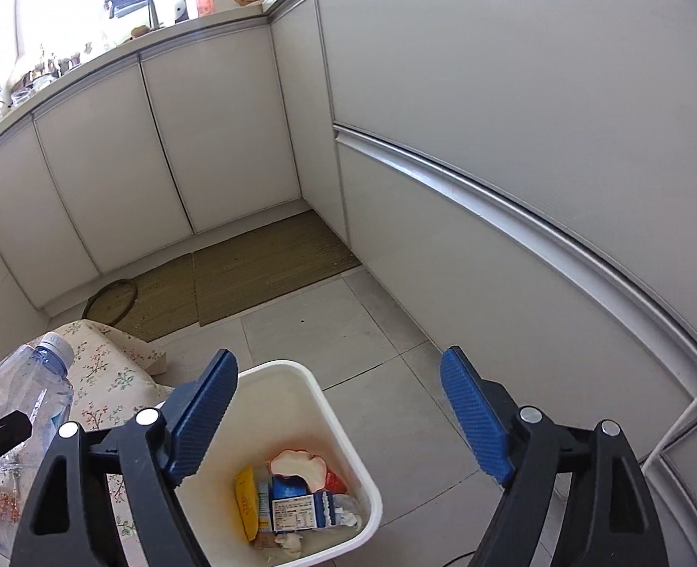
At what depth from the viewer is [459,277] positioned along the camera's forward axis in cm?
39.9

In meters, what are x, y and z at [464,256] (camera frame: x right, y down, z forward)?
(0.147, -0.034, 0.373)

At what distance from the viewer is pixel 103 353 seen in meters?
0.371

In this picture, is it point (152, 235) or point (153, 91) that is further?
point (152, 235)

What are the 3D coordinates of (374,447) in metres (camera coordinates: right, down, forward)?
(0.047, 0.291, 0.493)

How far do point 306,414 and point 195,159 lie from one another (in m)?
0.816

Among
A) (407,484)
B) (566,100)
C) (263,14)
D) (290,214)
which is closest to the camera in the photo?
(566,100)

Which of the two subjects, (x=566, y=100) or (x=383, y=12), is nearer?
(x=566, y=100)

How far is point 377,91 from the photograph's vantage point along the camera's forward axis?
39.2cm

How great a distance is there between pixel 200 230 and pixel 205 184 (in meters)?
0.166

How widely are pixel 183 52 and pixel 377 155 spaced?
2.267ft

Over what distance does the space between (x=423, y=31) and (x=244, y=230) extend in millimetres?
931

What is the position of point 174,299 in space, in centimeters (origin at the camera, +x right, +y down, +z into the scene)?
(-53.4, 5.2, 84.7)

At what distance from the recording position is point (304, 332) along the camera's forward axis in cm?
71.3

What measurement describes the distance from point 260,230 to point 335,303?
479mm

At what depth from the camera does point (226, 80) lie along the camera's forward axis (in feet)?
2.332

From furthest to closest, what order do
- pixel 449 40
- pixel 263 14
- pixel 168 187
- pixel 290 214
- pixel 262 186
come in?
1. pixel 290 214
2. pixel 262 186
3. pixel 168 187
4. pixel 263 14
5. pixel 449 40

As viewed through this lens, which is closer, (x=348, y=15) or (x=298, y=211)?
(x=348, y=15)

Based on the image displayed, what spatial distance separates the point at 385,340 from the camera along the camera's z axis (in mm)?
671

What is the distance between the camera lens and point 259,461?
1.362ft

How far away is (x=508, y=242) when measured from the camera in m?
0.291

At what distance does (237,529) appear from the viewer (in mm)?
330

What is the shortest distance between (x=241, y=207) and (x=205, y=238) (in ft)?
0.570
